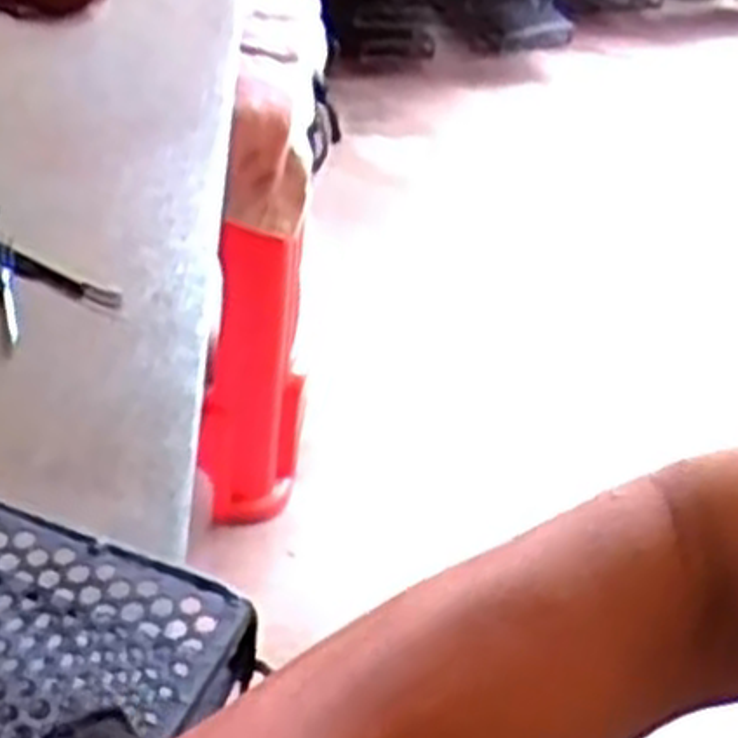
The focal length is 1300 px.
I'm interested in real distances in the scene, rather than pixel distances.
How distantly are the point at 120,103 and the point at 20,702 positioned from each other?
0.526 meters

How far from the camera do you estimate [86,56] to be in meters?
0.917

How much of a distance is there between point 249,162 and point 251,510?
0.402m

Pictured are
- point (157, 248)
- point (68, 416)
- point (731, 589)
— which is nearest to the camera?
point (731, 589)

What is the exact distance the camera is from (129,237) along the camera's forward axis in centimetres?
77.9

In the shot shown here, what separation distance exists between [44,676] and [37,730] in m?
0.022

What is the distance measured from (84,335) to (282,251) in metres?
0.503

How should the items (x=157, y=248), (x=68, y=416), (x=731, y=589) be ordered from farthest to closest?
(x=157, y=248), (x=68, y=416), (x=731, y=589)

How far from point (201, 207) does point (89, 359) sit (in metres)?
0.172

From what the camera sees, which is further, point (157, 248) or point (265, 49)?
point (265, 49)

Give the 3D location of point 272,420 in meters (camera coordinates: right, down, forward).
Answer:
(-0.099, 0.052, 1.328)

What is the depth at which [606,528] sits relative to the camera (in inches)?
14.10

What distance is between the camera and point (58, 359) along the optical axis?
27.07 inches

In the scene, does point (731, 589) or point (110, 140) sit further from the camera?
point (110, 140)

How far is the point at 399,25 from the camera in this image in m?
1.913

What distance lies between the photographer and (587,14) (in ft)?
7.097

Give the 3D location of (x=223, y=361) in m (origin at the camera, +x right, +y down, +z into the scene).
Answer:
(-0.142, -0.008, 1.267)

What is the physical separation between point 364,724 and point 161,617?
153mm

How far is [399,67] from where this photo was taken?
1965mm

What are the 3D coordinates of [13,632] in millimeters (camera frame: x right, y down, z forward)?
(-126, 93, 446)

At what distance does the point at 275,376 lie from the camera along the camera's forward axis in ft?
4.245

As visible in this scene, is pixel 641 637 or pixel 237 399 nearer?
pixel 641 637

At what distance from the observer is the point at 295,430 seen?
4.489 feet
